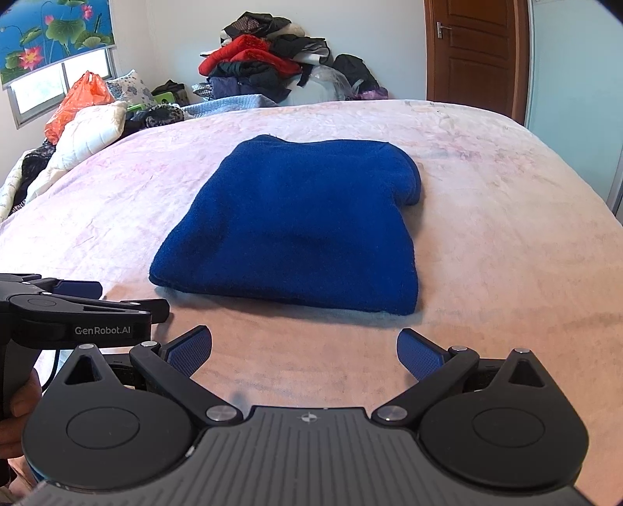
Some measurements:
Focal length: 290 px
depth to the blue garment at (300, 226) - 0.228 meters
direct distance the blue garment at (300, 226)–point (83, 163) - 0.855 meters
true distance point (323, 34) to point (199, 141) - 1.982 meters
